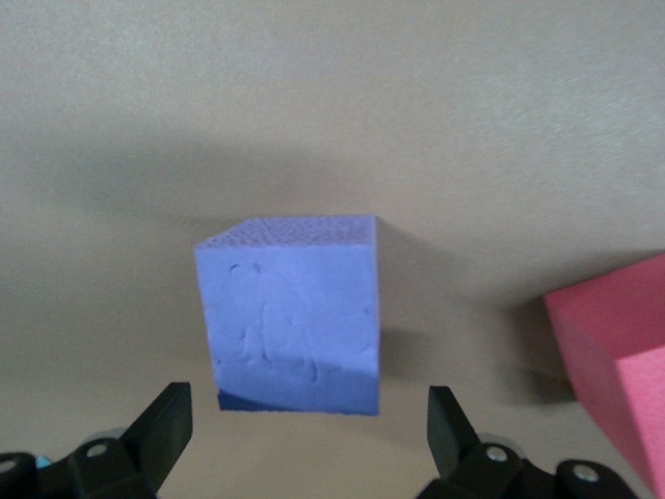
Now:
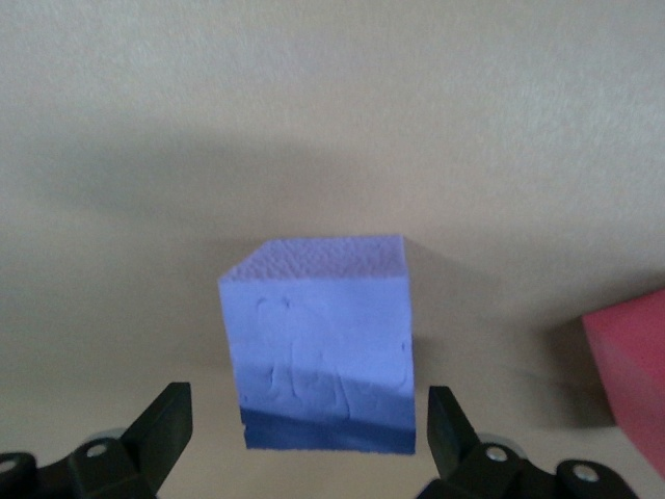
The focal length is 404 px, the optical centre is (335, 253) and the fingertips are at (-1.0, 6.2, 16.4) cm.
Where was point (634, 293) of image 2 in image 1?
[592, 272]
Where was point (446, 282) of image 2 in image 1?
[416, 261]
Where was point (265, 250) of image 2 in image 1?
[242, 225]
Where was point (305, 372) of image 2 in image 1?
[275, 336]
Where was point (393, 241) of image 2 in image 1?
[364, 219]
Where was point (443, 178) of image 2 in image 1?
[413, 161]
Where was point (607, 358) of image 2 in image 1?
[567, 334]
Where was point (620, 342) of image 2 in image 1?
[580, 319]
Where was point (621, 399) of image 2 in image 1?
[581, 375]
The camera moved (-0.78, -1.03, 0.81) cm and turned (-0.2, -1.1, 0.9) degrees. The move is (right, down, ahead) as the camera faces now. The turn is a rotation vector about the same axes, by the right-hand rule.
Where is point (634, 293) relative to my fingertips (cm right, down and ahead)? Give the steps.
In image 1: (592, 272)
Lens distortion: small
Without the rotation = (592, 272) rotated by (0.2, 1.1, -0.9) degrees = (603, 267)
Shift in x = 603 - 634 = -31 px
Pixels from centre = 603 - 335 = 268 px
Depth = (focal length * move right - pixels from centre * move ahead) / shift = (404 * (-0.78) - 268 * 0.81) / (-31) = (-315.12 - 217.08) / (-31) = -532.2 / (-31) = 17.2 cm
Right of the camera: about 12.9 cm
Down from the camera: about 1.7 cm
From the fingertips = (right, down, depth) - fingertips = (12.9, 1.7, 17.2) - (-1.0, 6.2, 16.4) = (13.9, -4.5, 0.8) cm
Would closing now pinch that exact spot? no
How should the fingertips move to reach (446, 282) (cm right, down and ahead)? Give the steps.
In image 1: (416, 261)
Lens distortion: small
Without the rotation = (416, 261) rotated by (0.2, 1.1, -0.9) degrees = (424, 258)
Shift in y = 258 - 282 = -24 px
Pixels from centre = 258 - 253 = 5 px
Depth = (focal length * move down - pixels from centre * move ahead) / shift = (404 * (-1.03) - 5 * 0.81) / (-24) = (-416.12 - 4.05) / (-24) = -420.17 / (-24) = 17.5 cm
Right of the camera = (x - centre x) * depth / focal length = (446 - 335) * 17.5 / 404 = 4.8 cm
Down from the camera = (y - centre y) * depth / focal length = (282 - 253) * 17.5 / 404 = 1.3 cm
From the fingertips = (right, down, depth) - fingertips = (4.8, 1.3, 17.5) - (-1.0, 6.2, 16.4) = (5.8, -4.9, 1.1) cm
Would closing now pinch that exact spot? no
